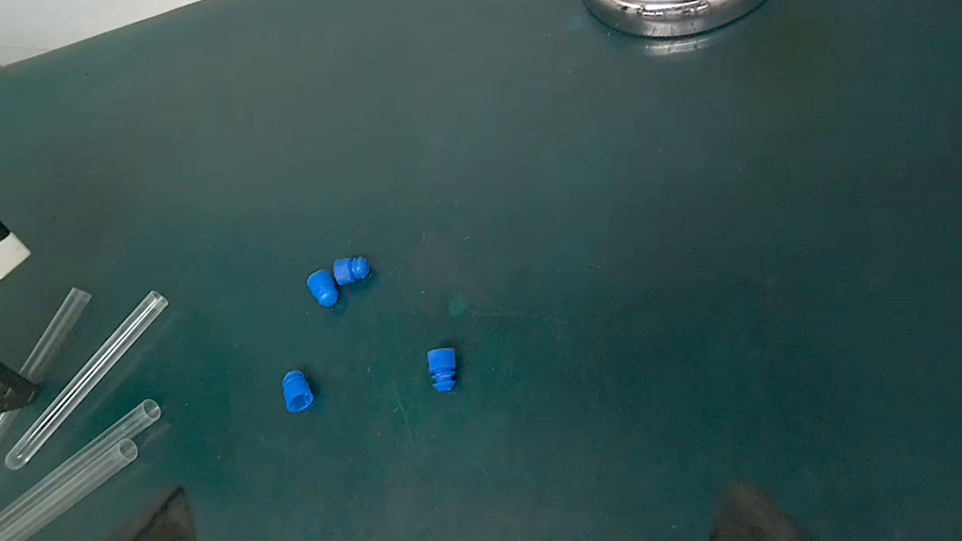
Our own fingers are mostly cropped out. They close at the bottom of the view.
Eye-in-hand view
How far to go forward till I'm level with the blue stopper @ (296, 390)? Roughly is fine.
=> 0.19 metres.
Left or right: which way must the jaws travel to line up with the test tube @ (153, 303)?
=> Left.
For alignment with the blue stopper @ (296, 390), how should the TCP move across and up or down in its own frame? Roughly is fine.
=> 0.10 metres left, 0.15 metres down.
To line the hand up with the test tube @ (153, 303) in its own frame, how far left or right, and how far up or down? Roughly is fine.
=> 0.24 metres left, 0.16 metres down.
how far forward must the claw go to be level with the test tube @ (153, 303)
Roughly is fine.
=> 0.28 metres.
